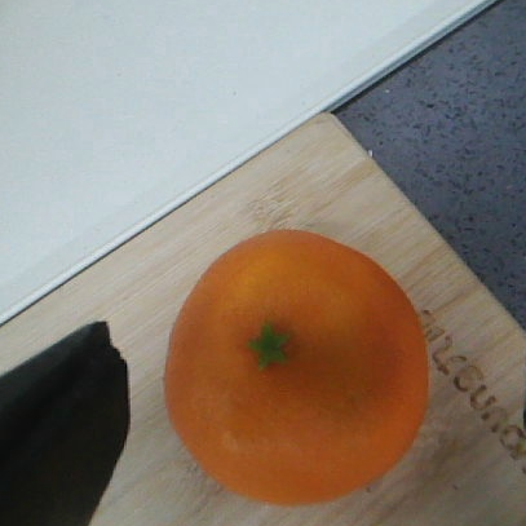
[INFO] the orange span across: 7 centimeters.
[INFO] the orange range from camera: 16 centimeters.
